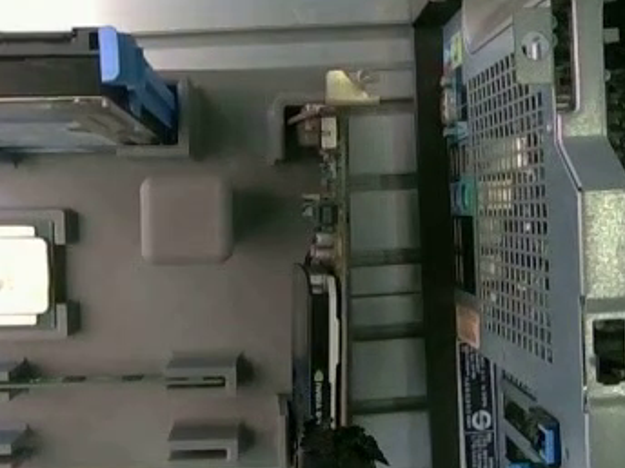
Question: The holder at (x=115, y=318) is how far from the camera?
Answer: 368 millimetres

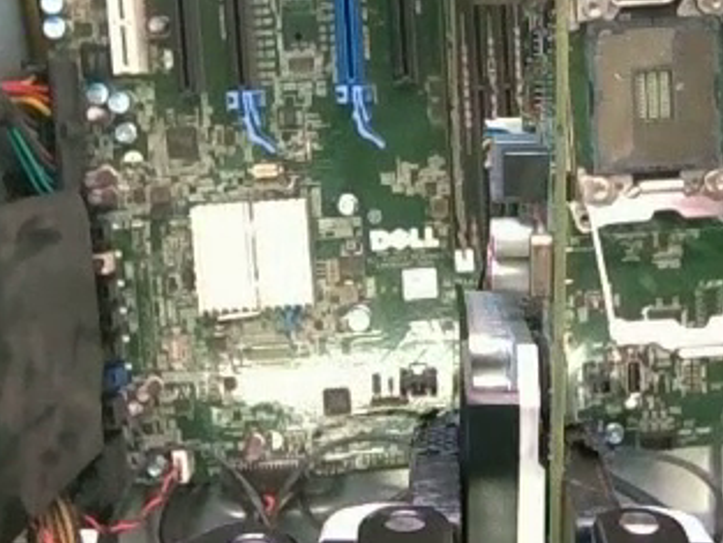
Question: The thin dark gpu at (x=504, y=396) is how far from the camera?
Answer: 132 millimetres

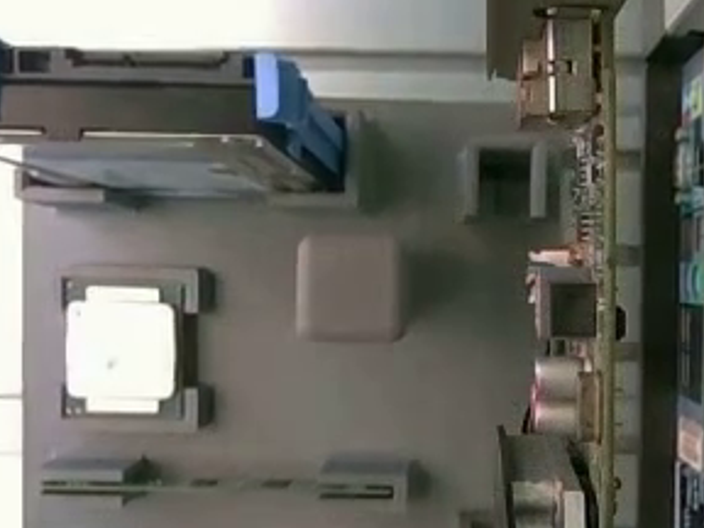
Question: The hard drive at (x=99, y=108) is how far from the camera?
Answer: 260 millimetres

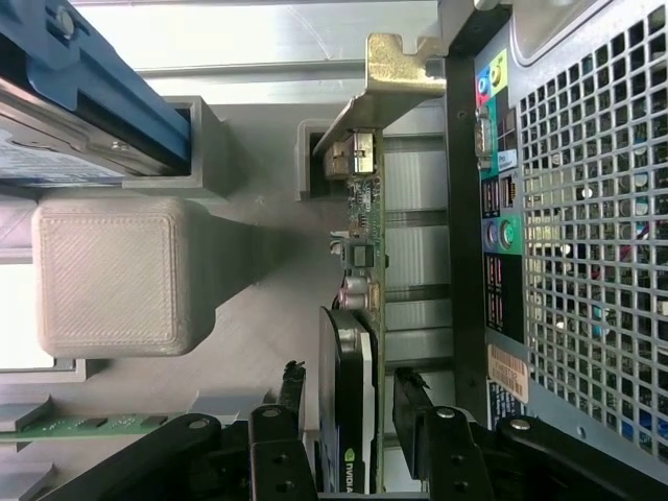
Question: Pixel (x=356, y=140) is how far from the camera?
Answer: 131 millimetres

